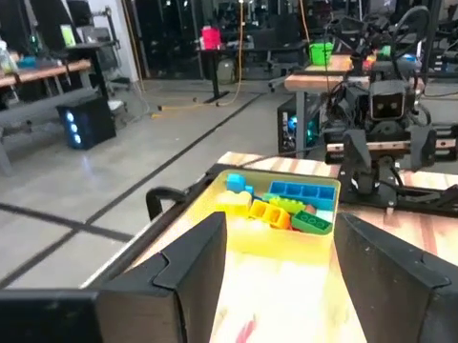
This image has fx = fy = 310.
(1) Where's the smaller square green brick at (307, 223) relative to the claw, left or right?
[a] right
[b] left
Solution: a
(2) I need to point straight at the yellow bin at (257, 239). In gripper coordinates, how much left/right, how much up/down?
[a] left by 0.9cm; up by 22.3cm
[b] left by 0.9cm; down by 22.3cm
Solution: b
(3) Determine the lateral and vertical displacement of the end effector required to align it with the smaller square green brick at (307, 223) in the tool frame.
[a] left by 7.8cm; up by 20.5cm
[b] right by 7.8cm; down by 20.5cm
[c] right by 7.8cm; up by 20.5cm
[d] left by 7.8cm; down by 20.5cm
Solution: b
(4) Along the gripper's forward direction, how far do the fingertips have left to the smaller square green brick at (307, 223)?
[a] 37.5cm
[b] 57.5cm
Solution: a
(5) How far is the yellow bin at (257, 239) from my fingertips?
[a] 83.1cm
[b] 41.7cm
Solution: b
